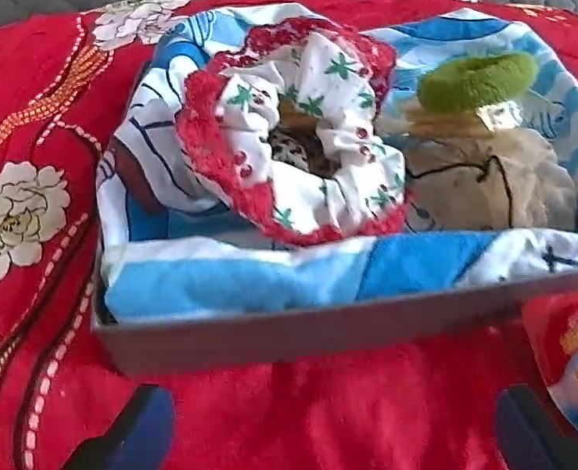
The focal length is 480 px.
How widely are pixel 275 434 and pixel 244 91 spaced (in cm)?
13.5

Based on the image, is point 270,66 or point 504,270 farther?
point 270,66

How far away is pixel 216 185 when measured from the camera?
18.4 centimetres

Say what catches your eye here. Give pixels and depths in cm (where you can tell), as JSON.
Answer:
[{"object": "red-and-white scrunchie", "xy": [299, 138], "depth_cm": 23.0}, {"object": "grey tray", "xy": [369, 322], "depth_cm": 19.1}, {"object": "green hair band", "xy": [475, 80]}]

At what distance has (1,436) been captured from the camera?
0.542ft

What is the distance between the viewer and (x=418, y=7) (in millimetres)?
464

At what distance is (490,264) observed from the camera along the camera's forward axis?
7.46 inches

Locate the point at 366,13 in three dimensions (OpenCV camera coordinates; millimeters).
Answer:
(74, -226, 450)

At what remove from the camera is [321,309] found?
0.589ft

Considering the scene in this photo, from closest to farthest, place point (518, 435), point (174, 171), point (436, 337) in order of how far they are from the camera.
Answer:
point (518, 435) < point (436, 337) < point (174, 171)

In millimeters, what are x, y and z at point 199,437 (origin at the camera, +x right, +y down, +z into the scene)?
(-37, 81, 181)

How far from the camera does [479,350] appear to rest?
0.671ft

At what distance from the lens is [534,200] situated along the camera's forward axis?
0.721 ft

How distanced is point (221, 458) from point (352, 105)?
16.4 centimetres

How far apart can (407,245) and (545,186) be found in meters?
0.103

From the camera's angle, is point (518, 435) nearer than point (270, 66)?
Yes

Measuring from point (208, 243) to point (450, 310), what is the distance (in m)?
0.103

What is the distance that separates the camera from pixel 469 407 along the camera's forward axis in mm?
185
